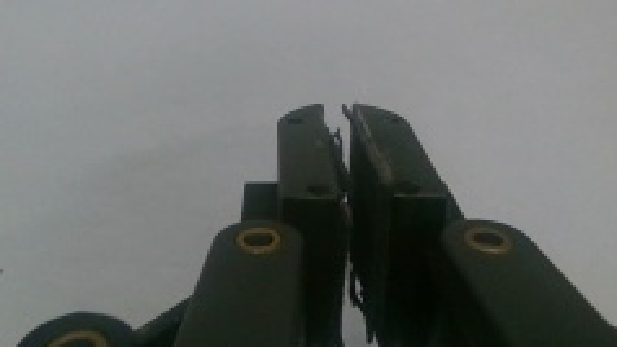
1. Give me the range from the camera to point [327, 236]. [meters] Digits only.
0.083
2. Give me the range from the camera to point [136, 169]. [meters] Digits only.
0.155
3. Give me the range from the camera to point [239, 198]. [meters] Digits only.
0.155
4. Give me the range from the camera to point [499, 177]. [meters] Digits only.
0.168
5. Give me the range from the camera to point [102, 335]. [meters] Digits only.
0.062
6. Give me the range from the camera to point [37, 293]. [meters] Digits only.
0.136
